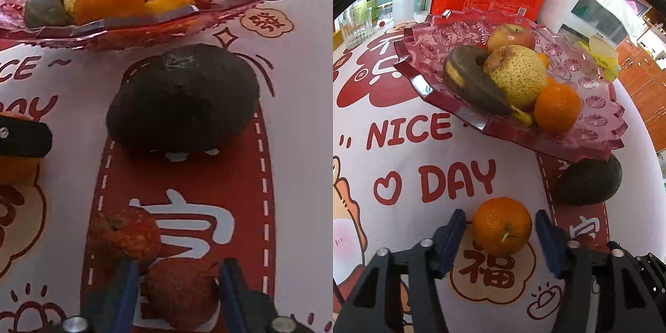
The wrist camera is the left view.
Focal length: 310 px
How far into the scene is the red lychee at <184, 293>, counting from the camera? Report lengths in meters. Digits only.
0.113
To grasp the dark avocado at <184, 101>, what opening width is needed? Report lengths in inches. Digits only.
2.9
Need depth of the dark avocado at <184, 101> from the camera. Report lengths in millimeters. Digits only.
135
